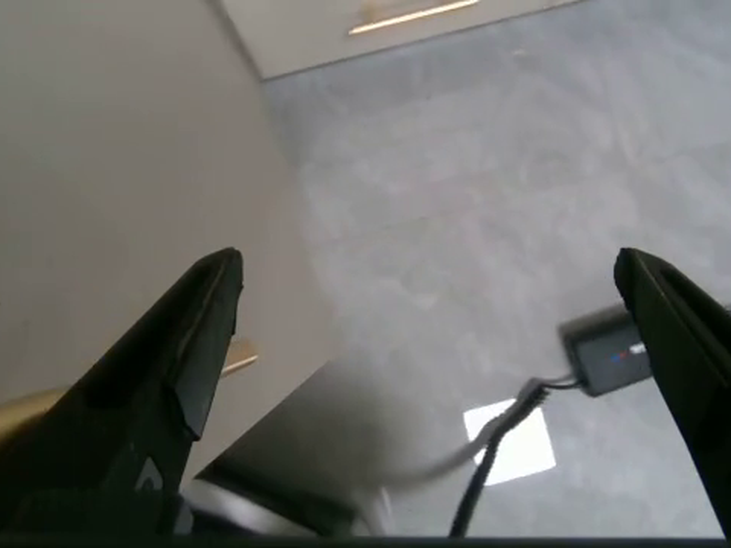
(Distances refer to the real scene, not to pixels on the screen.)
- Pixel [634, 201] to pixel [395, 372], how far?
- 47.6 centimeters
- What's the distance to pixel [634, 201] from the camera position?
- 77.6 centimeters
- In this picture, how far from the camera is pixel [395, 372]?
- 78.9 centimeters
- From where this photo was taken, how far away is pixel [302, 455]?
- 78.9 centimeters
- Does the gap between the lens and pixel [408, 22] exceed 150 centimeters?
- no
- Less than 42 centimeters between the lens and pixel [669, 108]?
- no
